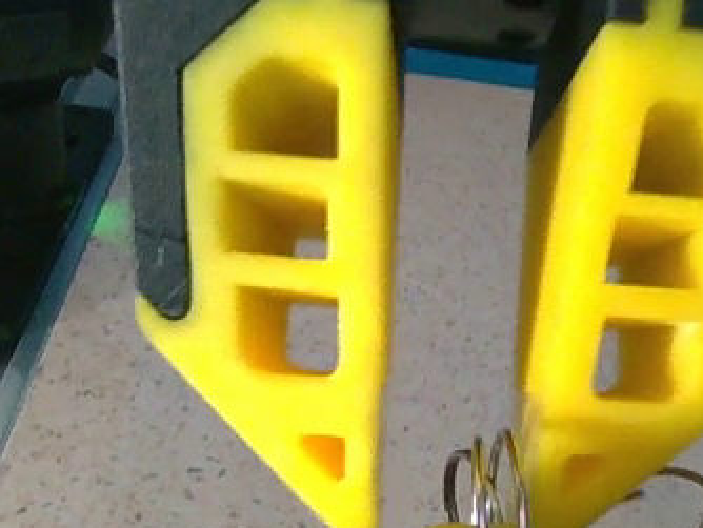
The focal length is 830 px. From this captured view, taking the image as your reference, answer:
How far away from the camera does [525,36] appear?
0.413ft

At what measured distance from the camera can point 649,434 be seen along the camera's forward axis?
8.9 centimetres

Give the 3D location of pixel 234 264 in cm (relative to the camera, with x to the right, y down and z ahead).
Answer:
(-1.2, 0.0, 8.8)

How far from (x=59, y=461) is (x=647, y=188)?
282 mm

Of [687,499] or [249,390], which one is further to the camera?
[687,499]

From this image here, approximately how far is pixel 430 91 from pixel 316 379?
0.565 m

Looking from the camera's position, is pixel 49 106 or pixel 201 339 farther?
pixel 49 106

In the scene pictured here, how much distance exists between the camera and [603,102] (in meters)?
0.079

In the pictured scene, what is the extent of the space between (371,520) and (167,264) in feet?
0.121

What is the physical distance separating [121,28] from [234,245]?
0.078 feet

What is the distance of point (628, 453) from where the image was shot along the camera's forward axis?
9.0 cm

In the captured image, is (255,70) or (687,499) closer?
(255,70)

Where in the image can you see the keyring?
(487, 486)

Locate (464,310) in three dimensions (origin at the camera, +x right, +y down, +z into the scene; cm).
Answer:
(5.8, 2.4, 42.2)

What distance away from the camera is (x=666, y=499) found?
335 mm

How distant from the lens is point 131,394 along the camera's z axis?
1.160 feet

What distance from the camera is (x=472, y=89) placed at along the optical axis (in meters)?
0.649

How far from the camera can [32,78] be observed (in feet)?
1.212
